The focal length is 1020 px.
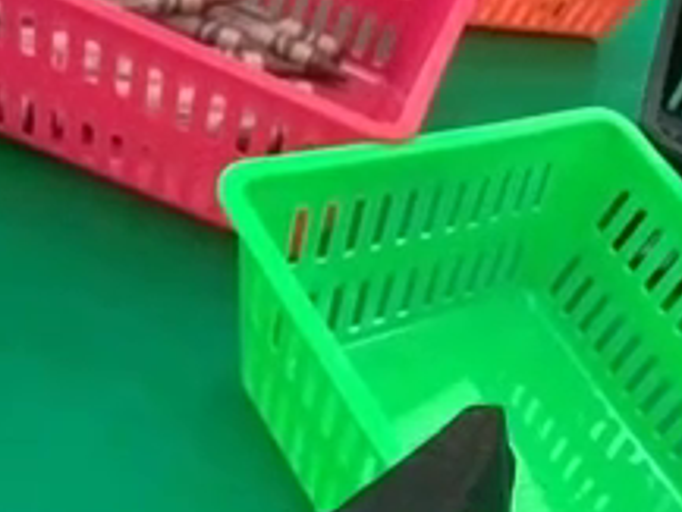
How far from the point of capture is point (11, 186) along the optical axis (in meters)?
0.266

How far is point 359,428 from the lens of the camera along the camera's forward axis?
0.590 ft

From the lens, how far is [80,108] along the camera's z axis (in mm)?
254

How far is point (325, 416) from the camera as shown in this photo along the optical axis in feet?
0.656

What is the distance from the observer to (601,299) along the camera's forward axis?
10.74 inches

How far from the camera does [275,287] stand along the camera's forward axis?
19.5 cm

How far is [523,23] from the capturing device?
0.368 meters

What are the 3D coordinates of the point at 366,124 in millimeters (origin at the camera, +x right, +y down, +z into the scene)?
(6, -29, 227)

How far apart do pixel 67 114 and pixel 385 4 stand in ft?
0.337

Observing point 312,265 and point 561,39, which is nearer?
point 312,265

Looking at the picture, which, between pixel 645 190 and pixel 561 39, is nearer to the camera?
pixel 645 190

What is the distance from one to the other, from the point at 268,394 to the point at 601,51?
0.733ft

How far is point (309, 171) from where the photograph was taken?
21.2 cm

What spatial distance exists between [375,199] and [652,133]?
0.089m

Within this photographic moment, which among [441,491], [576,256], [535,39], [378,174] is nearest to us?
[441,491]

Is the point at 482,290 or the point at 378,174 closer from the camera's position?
the point at 378,174

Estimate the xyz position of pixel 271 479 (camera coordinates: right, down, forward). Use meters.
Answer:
(-0.014, 0.049, 0.232)

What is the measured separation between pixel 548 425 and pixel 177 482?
0.313ft

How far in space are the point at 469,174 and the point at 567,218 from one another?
44mm

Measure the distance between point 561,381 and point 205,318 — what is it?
9.5 centimetres

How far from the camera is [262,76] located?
22.9 cm

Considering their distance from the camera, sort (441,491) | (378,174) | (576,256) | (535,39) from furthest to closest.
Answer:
1. (535,39)
2. (576,256)
3. (378,174)
4. (441,491)

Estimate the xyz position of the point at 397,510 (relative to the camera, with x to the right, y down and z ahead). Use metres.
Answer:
(0.005, 0.020, 0.080)
